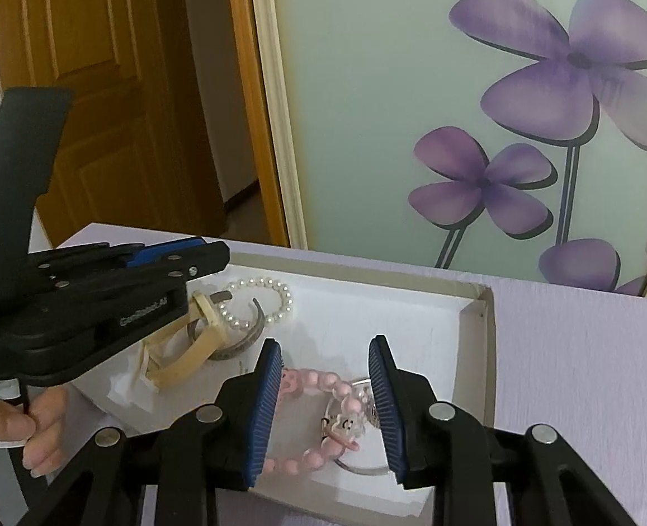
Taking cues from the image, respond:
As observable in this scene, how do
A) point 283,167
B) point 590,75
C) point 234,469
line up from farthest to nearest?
point 283,167 → point 590,75 → point 234,469

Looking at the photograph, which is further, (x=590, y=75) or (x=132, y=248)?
(x=590, y=75)

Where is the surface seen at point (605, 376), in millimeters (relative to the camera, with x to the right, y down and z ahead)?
(209, 85, 182)

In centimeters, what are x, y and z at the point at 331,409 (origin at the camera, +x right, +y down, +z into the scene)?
(0.5, 9.2, 20.4)

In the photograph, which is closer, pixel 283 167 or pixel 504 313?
pixel 504 313

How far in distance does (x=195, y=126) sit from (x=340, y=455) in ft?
6.015

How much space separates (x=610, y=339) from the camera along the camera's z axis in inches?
8.13

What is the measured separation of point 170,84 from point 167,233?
138.7cm

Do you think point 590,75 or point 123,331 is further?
point 590,75

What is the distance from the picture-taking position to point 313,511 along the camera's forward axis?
0.469 feet

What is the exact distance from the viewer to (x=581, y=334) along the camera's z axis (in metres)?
0.219

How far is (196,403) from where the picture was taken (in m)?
0.214

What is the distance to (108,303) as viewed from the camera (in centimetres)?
10.6

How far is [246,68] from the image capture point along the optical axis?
57.2 cm

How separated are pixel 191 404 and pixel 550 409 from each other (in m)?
0.244

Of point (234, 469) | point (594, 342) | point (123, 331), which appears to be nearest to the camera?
point (234, 469)

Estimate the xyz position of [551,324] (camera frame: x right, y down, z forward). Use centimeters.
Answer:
(18.7, 5.1, 23.6)

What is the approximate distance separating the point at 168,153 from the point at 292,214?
1115 millimetres

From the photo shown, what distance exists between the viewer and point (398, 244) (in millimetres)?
705

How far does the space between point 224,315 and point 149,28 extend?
63.74 inches

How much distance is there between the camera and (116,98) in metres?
1.154

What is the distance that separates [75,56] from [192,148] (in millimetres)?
827

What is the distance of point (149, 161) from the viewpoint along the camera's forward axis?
1.410 metres
